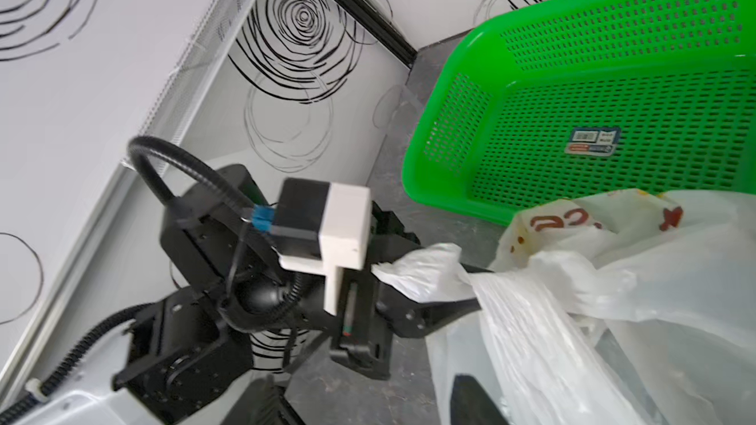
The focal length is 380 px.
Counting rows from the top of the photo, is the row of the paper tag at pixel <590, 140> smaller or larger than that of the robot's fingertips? smaller
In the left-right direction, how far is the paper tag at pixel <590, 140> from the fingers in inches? right by 10.2 inches
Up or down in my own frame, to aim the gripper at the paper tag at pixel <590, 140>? down
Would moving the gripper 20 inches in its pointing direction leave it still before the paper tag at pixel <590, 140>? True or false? false
